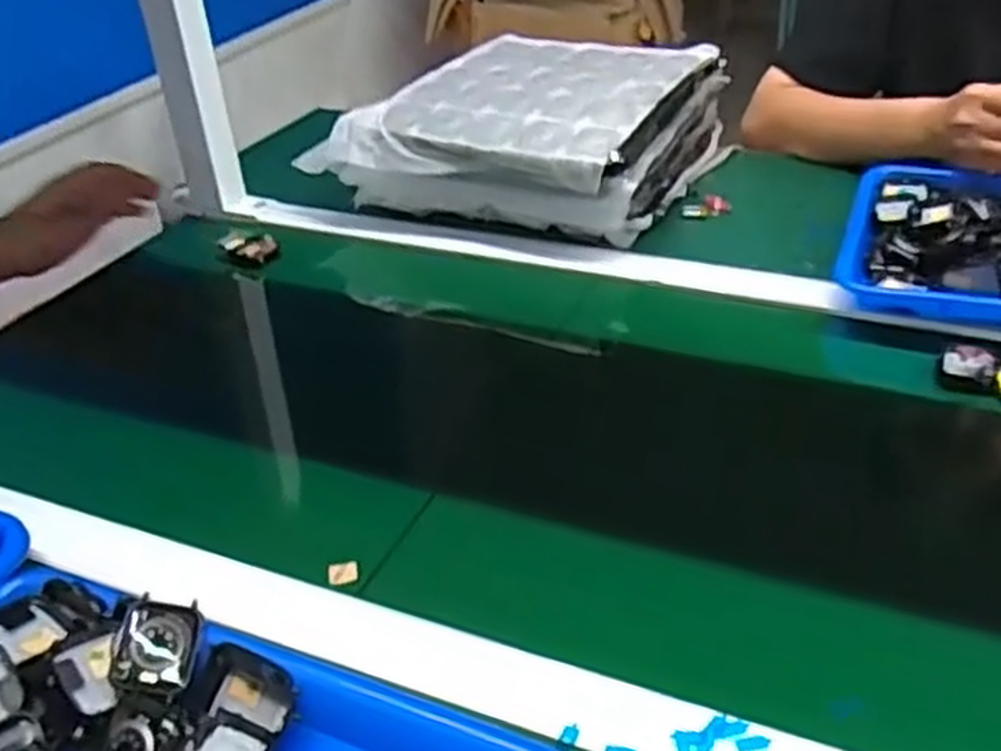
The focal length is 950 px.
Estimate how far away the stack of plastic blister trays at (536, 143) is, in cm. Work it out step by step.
Endpoints: (316, 143), (710, 160)
Physical span ~ 39.5 cm
Span in pixels = sqrt((710 - 316)**2 + (160 - 143)**2) = 394 px
Depth = focal length * physical span / span in pixels = 950 * 39.5 / 394 = 95.2 cm
